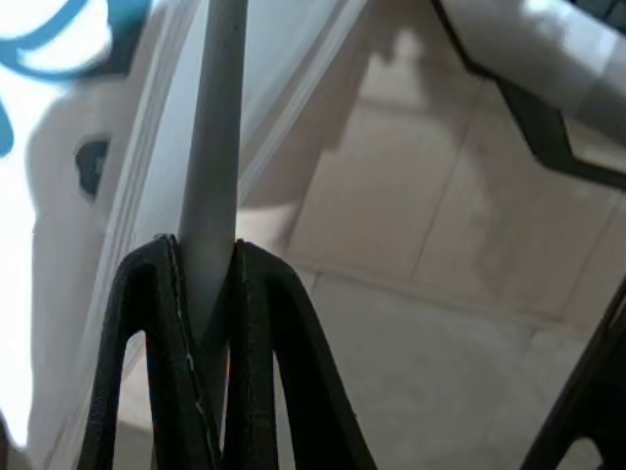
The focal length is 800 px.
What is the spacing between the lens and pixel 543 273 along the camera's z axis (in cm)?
111.6

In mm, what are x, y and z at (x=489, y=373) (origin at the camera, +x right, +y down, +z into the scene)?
(241, 198, 1196)

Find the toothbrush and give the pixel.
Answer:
[217, 85]

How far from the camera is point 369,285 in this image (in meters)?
1.15

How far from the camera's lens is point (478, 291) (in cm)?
113.6

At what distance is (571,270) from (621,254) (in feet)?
0.19

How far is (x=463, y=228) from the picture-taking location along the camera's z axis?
1095mm

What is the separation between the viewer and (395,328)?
3.858 ft

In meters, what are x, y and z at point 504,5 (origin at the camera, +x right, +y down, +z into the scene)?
(0.155, -0.193, 0.742)

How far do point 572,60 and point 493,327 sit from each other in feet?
1.60

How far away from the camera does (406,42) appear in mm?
987

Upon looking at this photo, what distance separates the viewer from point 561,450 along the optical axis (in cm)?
44.8

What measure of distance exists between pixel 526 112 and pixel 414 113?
0.23 m

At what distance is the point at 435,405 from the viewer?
1231 millimetres
